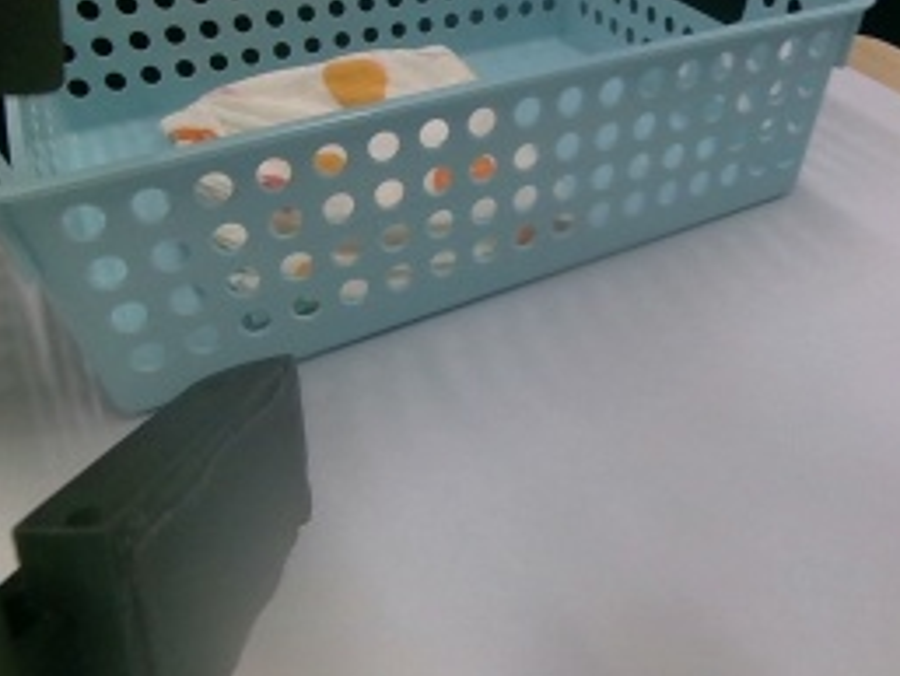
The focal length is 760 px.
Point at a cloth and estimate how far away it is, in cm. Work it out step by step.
Pixel: (313, 85)
Edges: (161, 124), (458, 58)
Span in the image = √((458 − 161)² + (124 − 58)²) = 304 px
True span ≈ 13.5 cm
Depth = focal length × true span / span in the image = 760 × 13.5 / 304 = 33.8 cm
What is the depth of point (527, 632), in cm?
18.3
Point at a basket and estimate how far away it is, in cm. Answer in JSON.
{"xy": [404, 250], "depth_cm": 23.4}
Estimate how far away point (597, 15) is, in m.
0.414
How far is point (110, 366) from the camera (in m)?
0.209
